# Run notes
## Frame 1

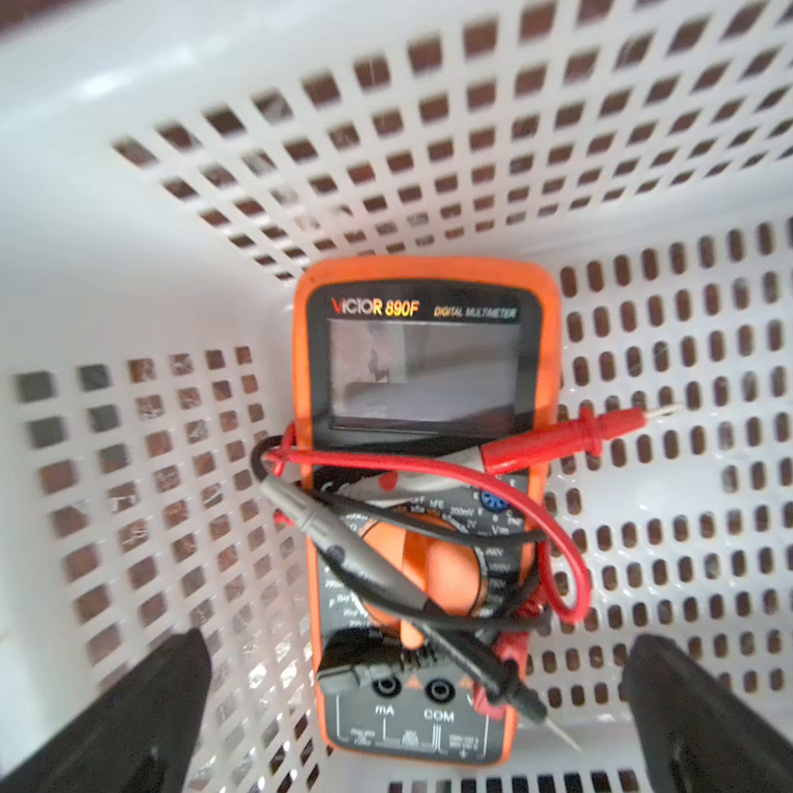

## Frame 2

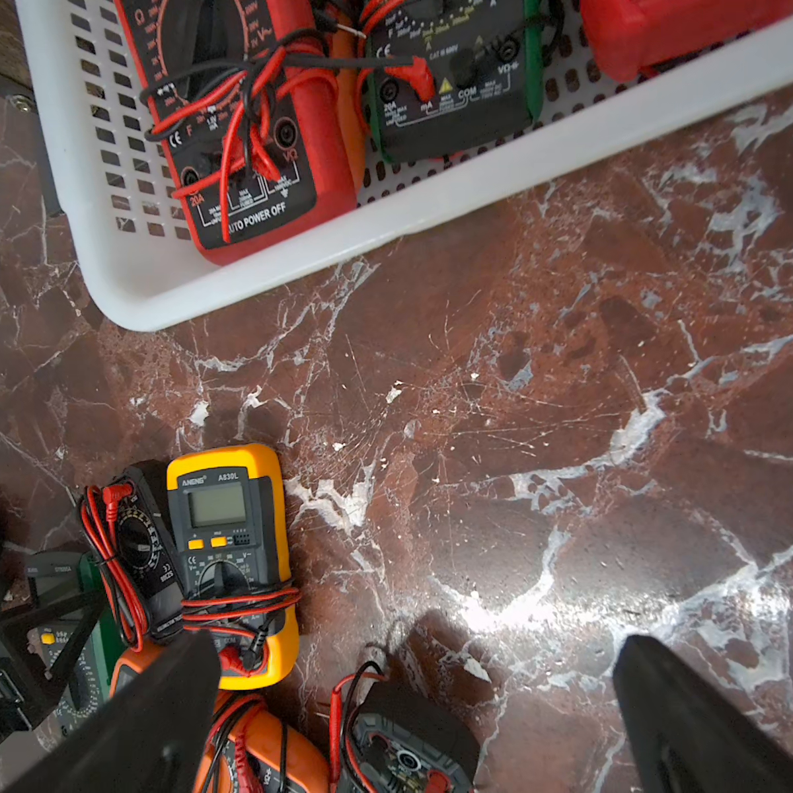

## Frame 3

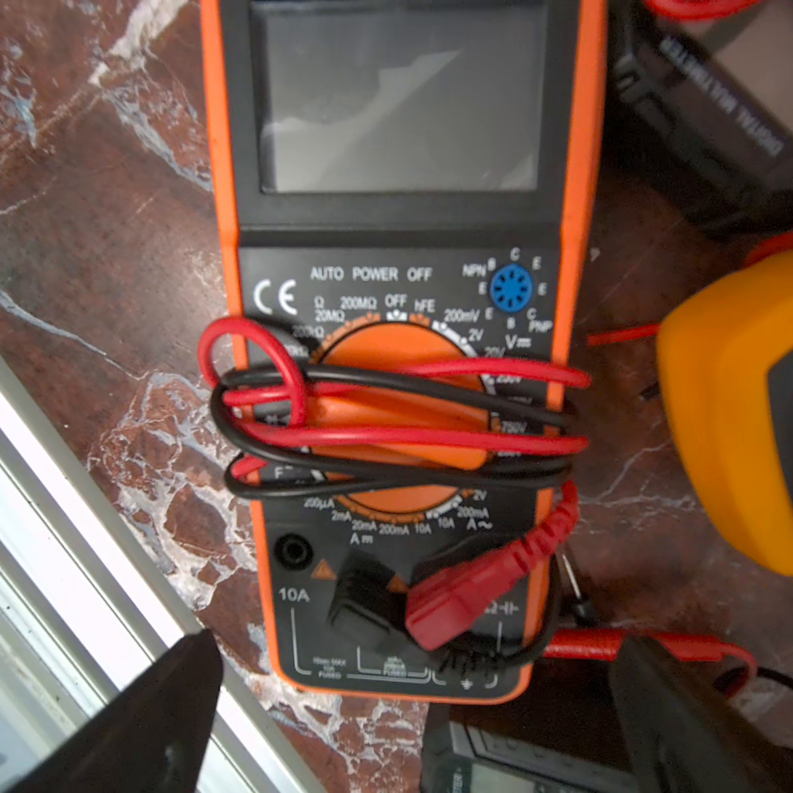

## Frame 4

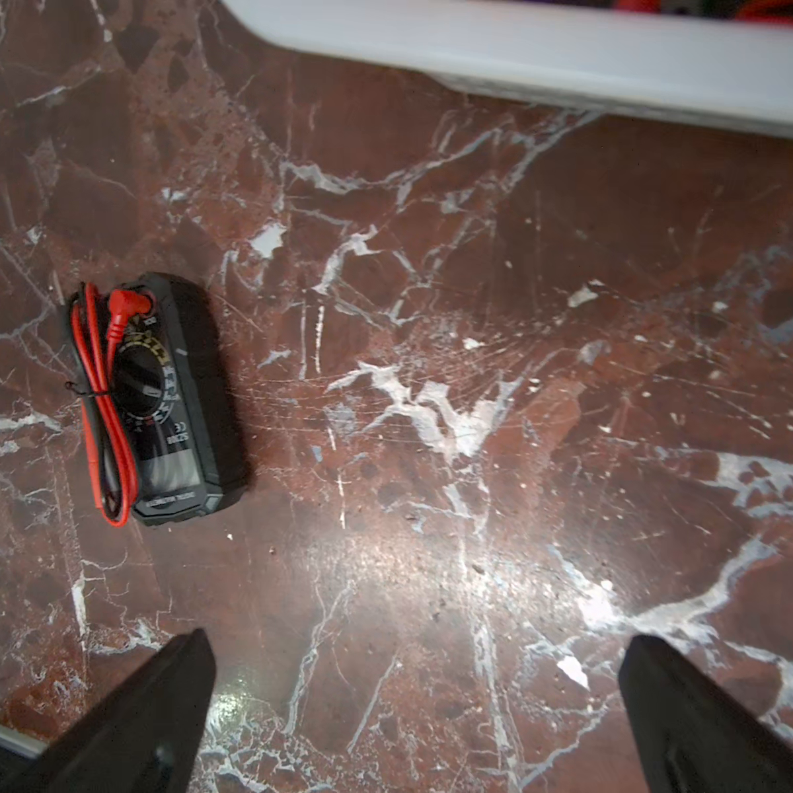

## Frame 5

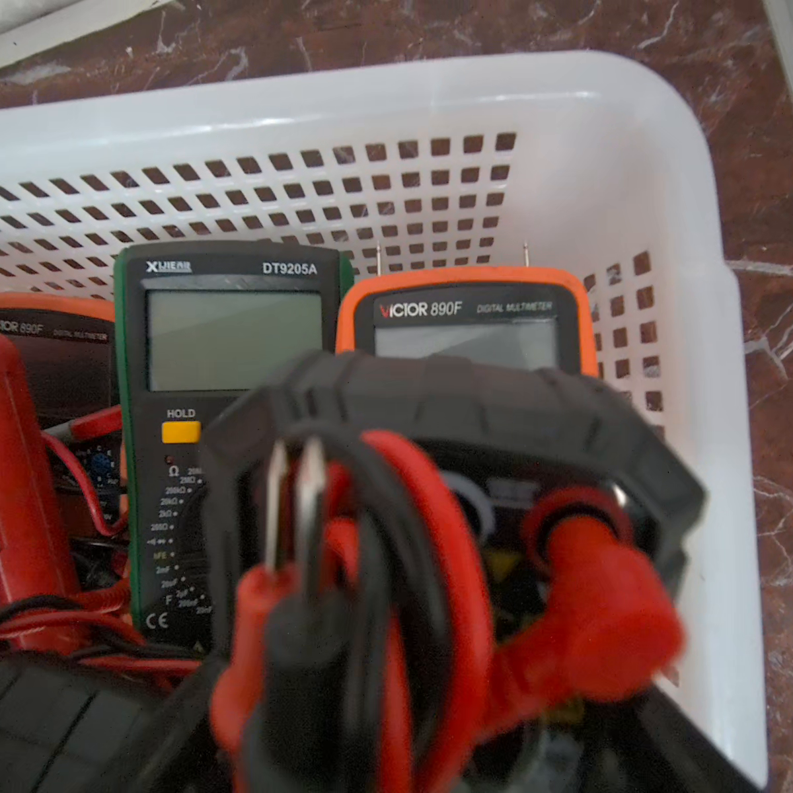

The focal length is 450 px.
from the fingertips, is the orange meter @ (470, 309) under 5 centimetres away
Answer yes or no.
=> No
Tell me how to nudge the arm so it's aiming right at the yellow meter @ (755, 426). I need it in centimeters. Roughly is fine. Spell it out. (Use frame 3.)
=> Seven centimetres right / four centimetres up
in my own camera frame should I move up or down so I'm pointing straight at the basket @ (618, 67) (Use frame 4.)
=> Up
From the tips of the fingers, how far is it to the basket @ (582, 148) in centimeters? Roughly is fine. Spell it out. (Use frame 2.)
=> Thirteen centimetres
